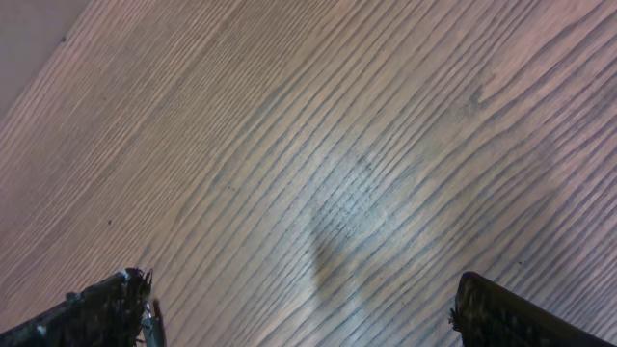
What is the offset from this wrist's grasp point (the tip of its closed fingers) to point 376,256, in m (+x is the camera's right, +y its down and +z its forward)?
(0.047, 0.021, 0.111)

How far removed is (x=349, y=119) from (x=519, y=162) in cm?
11.0

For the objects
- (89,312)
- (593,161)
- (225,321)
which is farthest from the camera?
(225,321)

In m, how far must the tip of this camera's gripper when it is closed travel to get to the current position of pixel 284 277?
0.135

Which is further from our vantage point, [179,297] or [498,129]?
[179,297]

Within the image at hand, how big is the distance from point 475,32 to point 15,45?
1.411 feet

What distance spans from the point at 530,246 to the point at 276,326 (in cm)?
17.0

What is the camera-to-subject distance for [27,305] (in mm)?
294

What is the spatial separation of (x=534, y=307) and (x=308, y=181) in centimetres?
16.9

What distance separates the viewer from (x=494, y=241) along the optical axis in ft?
0.614

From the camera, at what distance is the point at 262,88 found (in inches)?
9.97

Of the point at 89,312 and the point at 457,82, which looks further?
the point at 457,82

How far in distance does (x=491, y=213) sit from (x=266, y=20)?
0.224m

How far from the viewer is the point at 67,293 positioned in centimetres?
28.2

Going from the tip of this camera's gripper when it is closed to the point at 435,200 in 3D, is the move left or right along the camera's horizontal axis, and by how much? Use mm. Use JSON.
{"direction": "right", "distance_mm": 83}

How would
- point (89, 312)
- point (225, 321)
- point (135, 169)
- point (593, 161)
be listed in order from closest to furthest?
point (89, 312) → point (593, 161) → point (225, 321) → point (135, 169)

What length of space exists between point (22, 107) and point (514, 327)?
0.466 metres

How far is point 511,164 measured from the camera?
191 millimetres

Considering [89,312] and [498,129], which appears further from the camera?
[498,129]

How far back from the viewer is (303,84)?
0.796ft

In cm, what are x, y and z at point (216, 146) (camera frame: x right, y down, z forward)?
(-7.4, -2.1, 25.8)

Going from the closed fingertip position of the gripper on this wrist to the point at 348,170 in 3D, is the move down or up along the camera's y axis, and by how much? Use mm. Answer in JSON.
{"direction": "up", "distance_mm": 36}

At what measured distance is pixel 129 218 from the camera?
27.4cm

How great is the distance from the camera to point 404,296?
0.647 feet

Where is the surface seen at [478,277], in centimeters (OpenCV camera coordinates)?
(4.8, 2.9, 8.7)

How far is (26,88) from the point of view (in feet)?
1.138

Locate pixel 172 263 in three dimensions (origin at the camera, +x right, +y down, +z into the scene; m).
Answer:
(-0.108, 0.074, 0.253)
